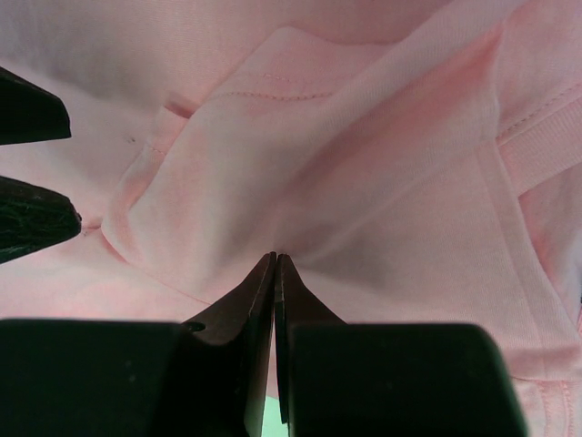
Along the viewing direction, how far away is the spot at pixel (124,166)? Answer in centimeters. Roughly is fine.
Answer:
About 16 cm.
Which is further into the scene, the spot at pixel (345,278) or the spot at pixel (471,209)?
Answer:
The spot at pixel (345,278).
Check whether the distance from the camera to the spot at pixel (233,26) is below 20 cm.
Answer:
Yep.
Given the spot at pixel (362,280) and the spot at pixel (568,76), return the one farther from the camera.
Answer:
The spot at pixel (362,280).
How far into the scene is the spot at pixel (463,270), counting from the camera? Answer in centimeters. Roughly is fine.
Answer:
About 13 cm.
